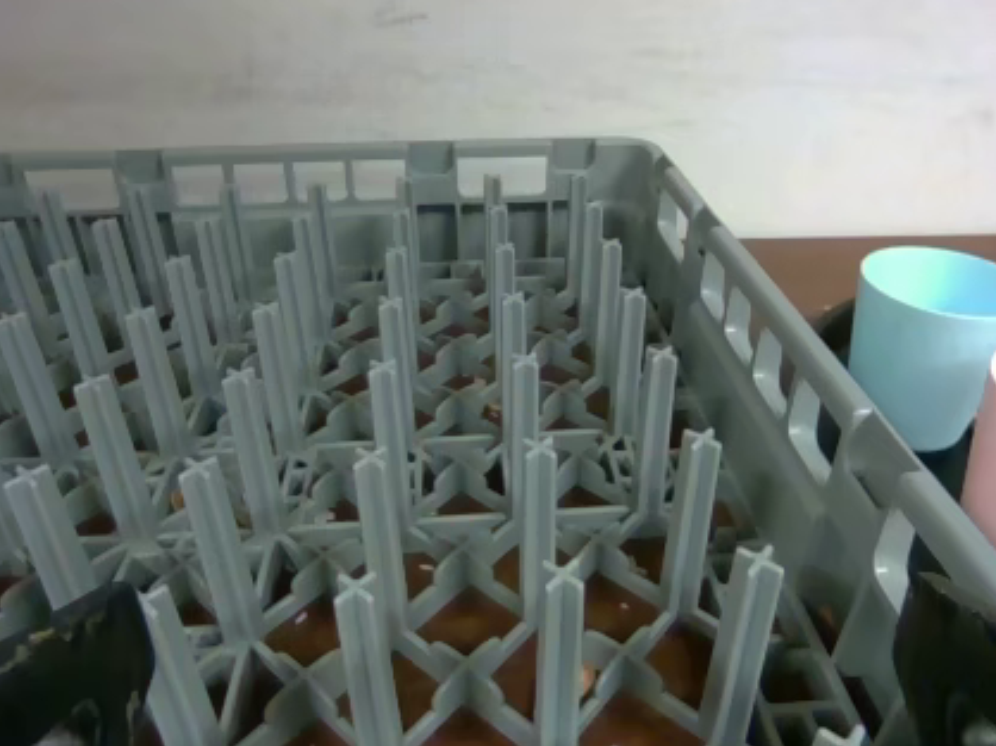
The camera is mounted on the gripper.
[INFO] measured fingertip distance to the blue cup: 32.1 centimeters.
